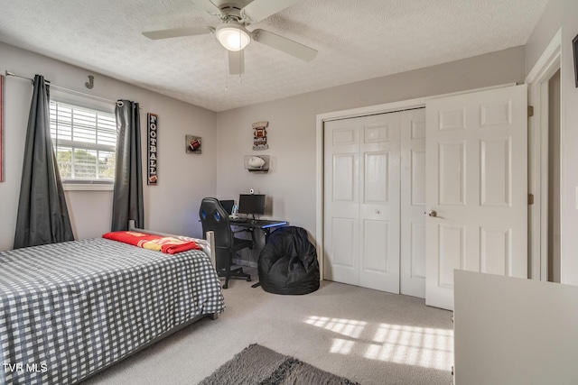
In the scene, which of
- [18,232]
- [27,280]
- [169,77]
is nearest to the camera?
[27,280]

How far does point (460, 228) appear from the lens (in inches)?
97.3

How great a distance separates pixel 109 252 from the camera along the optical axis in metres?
2.21

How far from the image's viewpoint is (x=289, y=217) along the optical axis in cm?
364

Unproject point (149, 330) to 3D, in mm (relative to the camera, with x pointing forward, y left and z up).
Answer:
(1869, 967, -957)

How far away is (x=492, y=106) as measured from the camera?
2.32 metres

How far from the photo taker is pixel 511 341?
27.1 inches

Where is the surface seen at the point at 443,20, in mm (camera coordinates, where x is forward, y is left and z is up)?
(1951, -1120, 1247)

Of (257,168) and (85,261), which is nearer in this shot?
(85,261)

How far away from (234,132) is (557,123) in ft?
11.8

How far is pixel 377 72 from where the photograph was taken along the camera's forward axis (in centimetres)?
287

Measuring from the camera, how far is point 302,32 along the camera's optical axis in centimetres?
212

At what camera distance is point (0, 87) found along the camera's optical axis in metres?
2.26

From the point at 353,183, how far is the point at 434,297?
1429 mm

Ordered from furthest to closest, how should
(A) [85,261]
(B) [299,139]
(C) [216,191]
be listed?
(C) [216,191], (B) [299,139], (A) [85,261]

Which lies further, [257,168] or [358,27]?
[257,168]

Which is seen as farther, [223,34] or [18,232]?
[18,232]

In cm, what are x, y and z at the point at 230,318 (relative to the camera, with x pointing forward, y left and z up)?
(240, 52, -112)

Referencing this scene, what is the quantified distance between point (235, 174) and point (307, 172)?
4.09 ft

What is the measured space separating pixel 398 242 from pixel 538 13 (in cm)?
216

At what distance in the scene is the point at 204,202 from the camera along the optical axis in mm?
3168

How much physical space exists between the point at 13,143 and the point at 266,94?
2.56 m

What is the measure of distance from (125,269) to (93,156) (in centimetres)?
172
